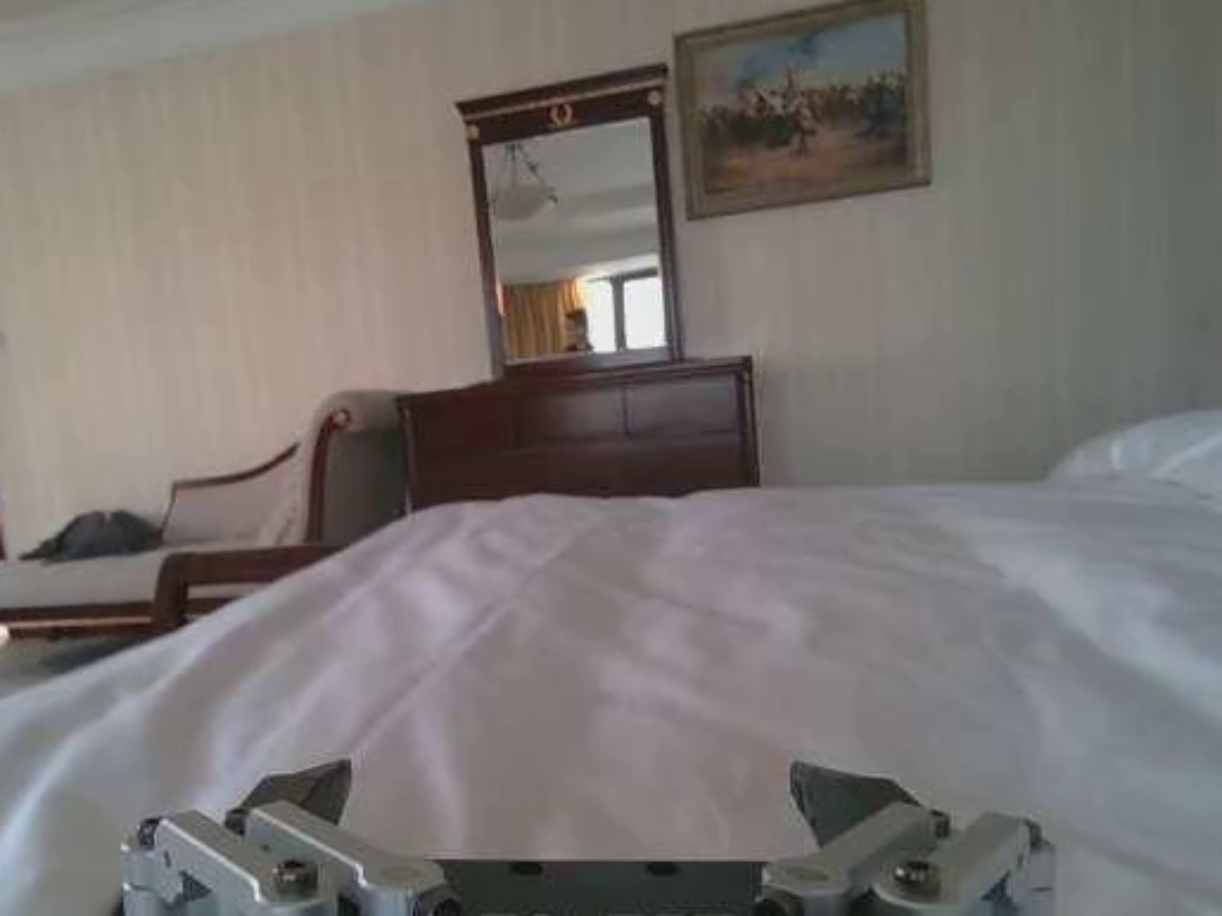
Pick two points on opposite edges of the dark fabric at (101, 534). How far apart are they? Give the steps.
Real size ≈ 43.2 cm
Edges: (44, 541), (157, 528)
Size in pixels = sqrt((157 - 44)^2 + (541 - 528)^2) = 114 px
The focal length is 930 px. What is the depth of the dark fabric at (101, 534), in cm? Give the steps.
Depth = focal length * real size / size in pixels = 930 * 43.2 / 114 = 352.4 cm
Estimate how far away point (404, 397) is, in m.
3.14
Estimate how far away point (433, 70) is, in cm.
338.7
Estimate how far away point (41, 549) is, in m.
3.74
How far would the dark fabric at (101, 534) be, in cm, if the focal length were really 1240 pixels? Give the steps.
Depth = focal length * real size / size in pixels = 1240 * 43.2 / 114 = 469.9 cm
